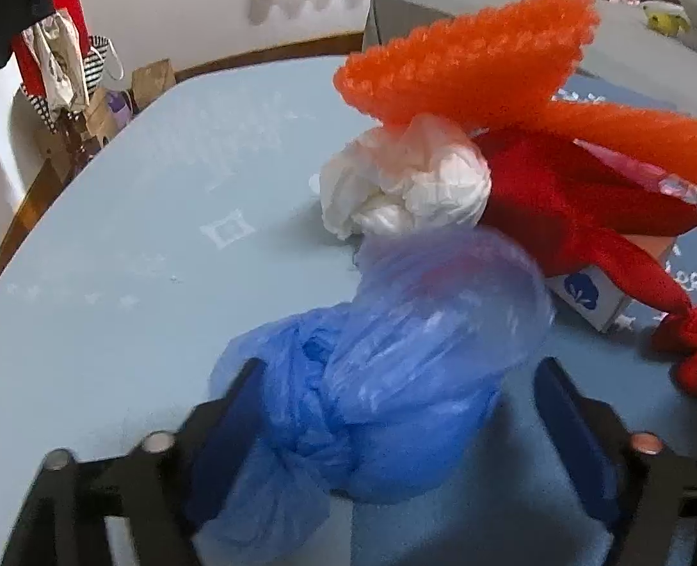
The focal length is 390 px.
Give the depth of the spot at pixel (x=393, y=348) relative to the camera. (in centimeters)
10 centimeters.
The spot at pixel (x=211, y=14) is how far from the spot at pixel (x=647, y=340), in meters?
2.08 meters.
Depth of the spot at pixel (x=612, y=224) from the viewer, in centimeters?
13 centimeters.
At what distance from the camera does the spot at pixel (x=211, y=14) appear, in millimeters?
1510 millimeters.
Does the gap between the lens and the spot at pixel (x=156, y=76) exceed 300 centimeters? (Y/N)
N.
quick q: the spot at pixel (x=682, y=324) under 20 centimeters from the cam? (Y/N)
Y.
